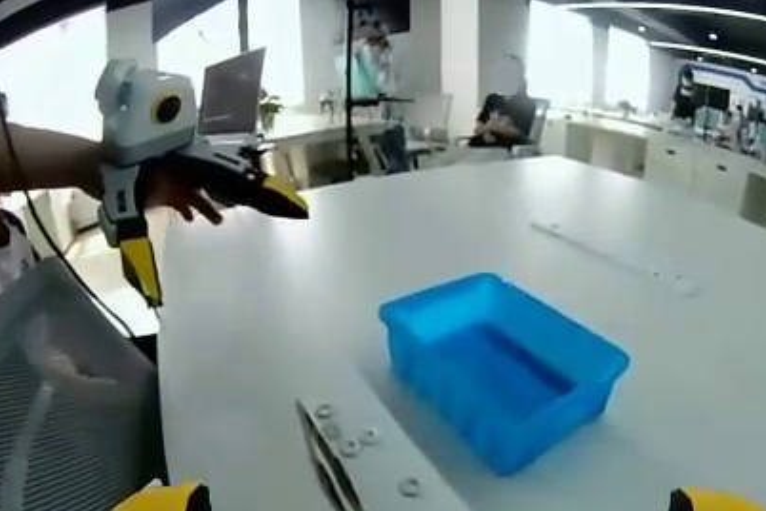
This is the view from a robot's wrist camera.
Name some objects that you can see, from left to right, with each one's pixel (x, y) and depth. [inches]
- laptop: [231, 86], 31.8 in
- green potted plant: [269, 105], 104.9 in
- gray mesh chair: [425, 121], 133.9 in
- blue plastic tray: [515, 376], 12.9 in
- black monitor: [713, 98], 138.0 in

